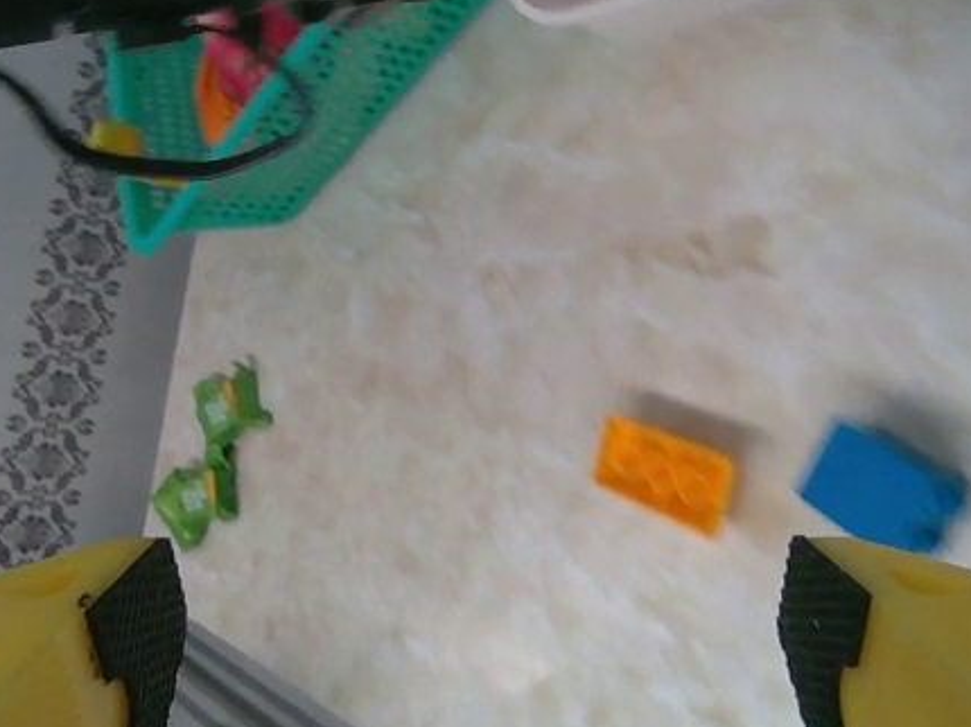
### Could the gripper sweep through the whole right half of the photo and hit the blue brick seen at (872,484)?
Yes

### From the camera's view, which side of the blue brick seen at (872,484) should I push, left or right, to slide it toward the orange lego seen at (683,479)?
Right

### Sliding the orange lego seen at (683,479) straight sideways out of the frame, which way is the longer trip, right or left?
Left

